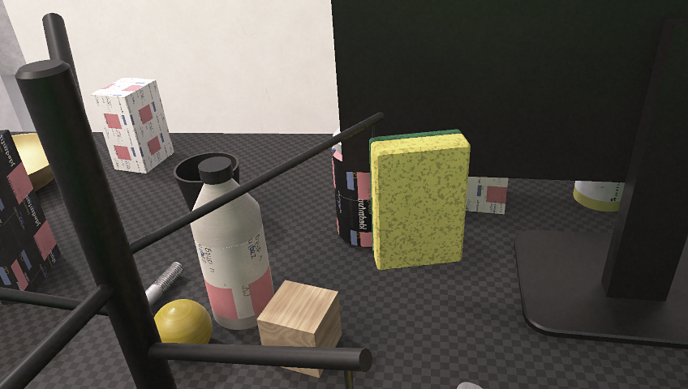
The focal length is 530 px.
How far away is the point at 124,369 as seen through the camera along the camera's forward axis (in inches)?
20.13

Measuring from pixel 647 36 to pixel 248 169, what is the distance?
582 millimetres

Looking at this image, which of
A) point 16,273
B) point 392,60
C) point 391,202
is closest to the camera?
point 391,202

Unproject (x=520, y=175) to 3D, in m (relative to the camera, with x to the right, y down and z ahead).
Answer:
(0.171, -0.019, 0.518)

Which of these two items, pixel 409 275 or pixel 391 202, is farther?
pixel 409 275

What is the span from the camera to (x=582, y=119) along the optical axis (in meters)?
0.478

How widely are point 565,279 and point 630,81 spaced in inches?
8.62

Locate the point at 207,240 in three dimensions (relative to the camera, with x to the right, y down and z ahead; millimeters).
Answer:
(-126, 42, 491)

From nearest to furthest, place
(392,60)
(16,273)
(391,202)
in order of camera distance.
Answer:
(391,202)
(392,60)
(16,273)

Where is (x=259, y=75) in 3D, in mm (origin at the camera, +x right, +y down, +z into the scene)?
(-206, -289, 1296)

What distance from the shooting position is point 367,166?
1.789 ft

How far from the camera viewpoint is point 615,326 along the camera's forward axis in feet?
1.664

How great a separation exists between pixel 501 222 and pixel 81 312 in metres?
0.550

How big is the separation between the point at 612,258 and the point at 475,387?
7.67 inches

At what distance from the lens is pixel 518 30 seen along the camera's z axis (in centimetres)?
45.0

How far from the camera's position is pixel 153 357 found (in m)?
0.273

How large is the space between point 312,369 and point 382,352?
7.0 centimetres

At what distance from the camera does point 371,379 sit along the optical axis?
0.483 meters

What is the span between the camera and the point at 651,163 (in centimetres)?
46.0

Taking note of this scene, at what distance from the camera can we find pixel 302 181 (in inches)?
31.71

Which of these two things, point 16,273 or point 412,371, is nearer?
point 412,371

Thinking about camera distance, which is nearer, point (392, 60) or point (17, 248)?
point (392, 60)

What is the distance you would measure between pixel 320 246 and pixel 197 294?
0.157 metres
